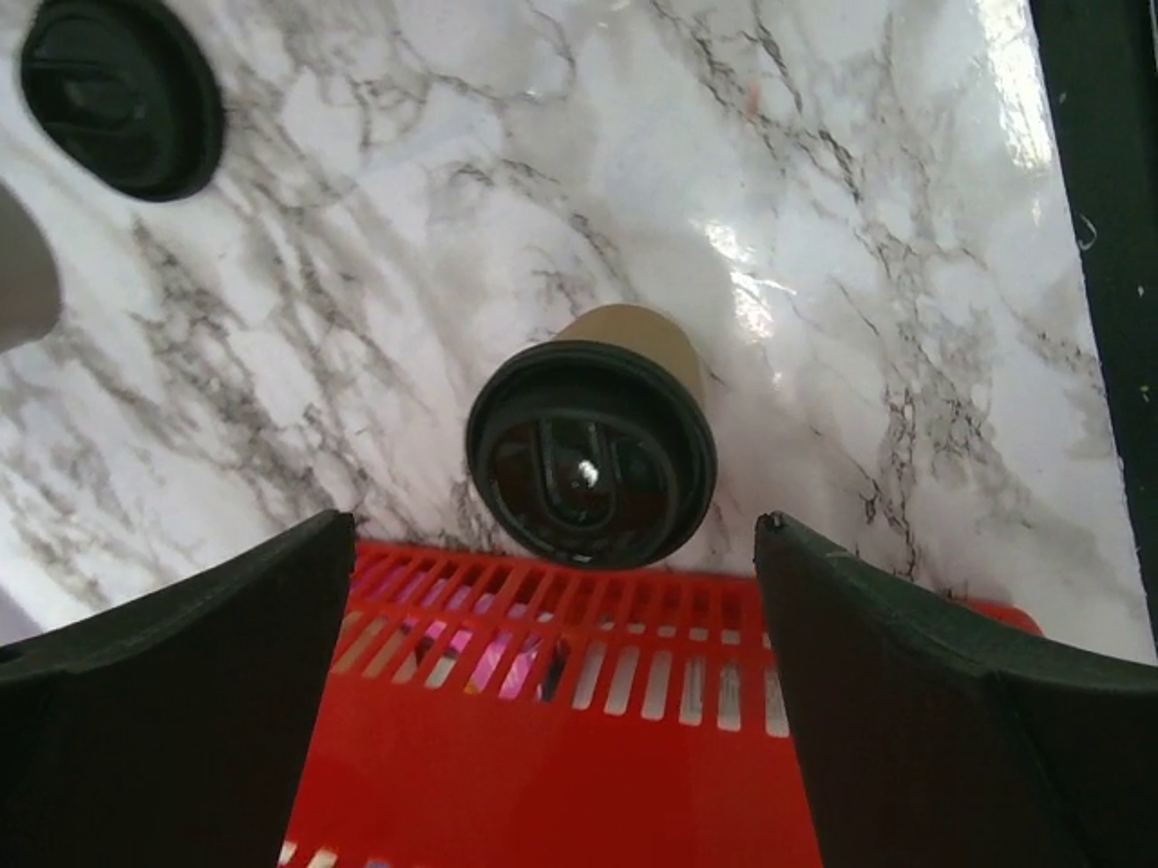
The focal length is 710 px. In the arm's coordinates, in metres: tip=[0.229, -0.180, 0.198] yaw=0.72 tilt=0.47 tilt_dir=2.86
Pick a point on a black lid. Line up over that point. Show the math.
Black lid: pixel (588, 442)
Spot straight below the gripper: (642, 367)
Gap right in the picture ≈ -0.013 m
Gap up in the picture ≈ -0.021 m
Picture right, in the arm's axes = (cos(yaw), sin(yaw)) = (cos(0.72), sin(0.72)) = (0.752, 0.659)
Picture up, in the arm's axes = (-sin(yaw), cos(yaw)) = (-0.659, 0.752)
Move = gap right × picture right + gap up × picture up = -0.013 × (0.752, 0.659) + (-0.021) × (-0.659, 0.752) = (0.004, -0.024) m
Goal = tip + move = (0.229, -0.180) + (0.004, -0.024) = (0.233, -0.204) m
Distance to move = √(0.004² + (-0.024)²) = 0.024 m
Lined up already (within 0.02 m)? 0.024 ≥ 0.02, so no
